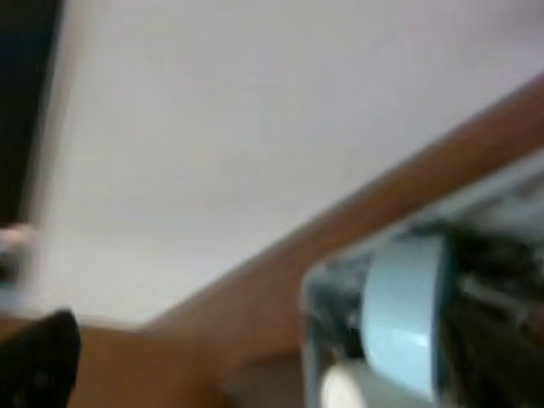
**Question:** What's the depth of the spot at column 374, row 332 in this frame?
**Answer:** 10.6 in or so.

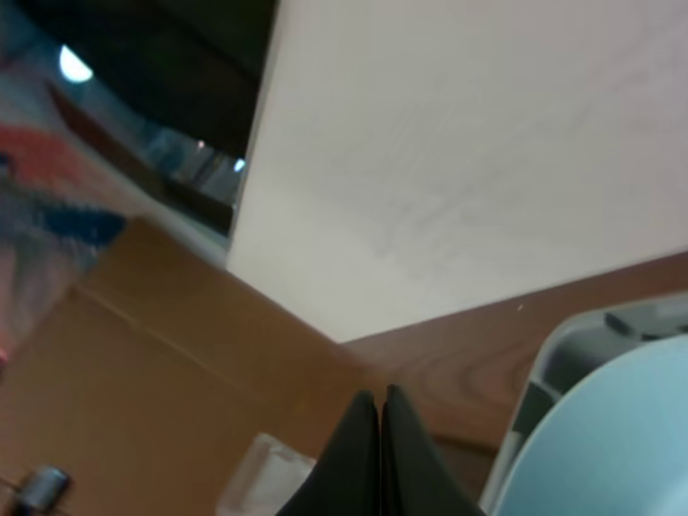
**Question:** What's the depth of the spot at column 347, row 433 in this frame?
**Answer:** 3.0 in or so.

